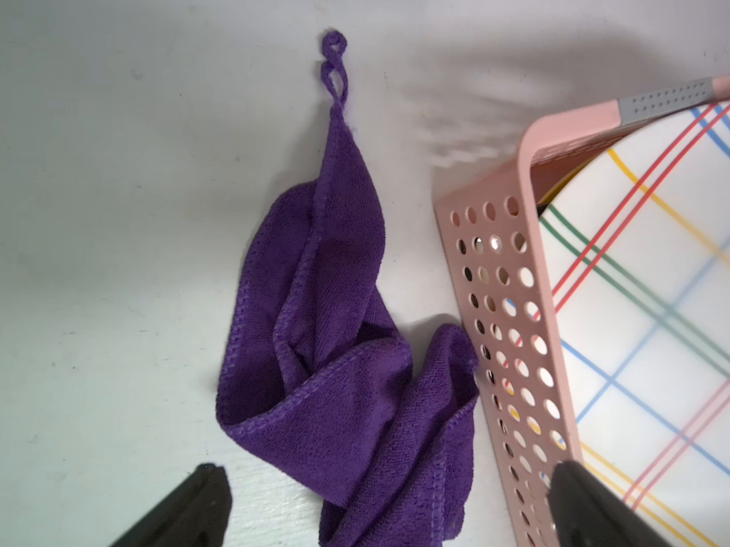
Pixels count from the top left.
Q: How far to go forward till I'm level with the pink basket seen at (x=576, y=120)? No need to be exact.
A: About 10 centimetres
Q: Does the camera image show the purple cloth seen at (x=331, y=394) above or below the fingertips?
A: Above
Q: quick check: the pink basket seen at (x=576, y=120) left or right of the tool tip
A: Right
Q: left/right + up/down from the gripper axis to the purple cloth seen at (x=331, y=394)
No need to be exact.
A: Left: 3 centimetres and down: 3 centimetres
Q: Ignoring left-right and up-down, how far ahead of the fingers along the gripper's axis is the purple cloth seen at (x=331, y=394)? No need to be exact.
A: About 6 centimetres
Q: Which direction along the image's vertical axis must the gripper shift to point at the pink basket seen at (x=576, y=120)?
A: Up
